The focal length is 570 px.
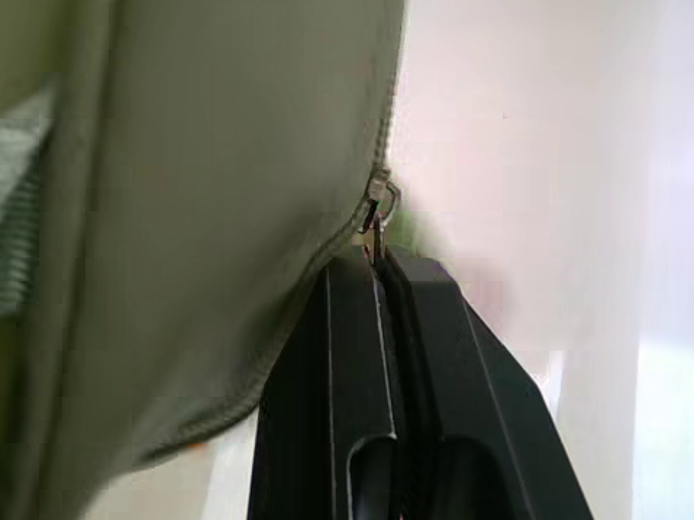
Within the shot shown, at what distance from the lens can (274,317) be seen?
84 mm

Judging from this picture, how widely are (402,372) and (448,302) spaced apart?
0.01m

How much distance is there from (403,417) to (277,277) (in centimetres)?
2.7

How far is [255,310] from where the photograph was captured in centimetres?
8.3

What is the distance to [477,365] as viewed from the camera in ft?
0.21

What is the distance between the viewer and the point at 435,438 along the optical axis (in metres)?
0.06

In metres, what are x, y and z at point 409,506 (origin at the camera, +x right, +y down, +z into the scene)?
(0.007, 0.029, 0.069)

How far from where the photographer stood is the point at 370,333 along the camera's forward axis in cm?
6.8

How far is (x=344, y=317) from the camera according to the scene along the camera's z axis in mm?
69

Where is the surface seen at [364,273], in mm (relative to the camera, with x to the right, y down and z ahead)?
(2, 2, 77)

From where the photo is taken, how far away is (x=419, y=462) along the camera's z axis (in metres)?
0.07

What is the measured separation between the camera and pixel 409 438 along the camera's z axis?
0.07m

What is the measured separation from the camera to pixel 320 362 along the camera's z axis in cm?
6.4

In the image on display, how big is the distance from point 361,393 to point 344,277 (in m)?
0.02

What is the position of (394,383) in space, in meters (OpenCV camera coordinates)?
(0.005, 0.014, 0.067)
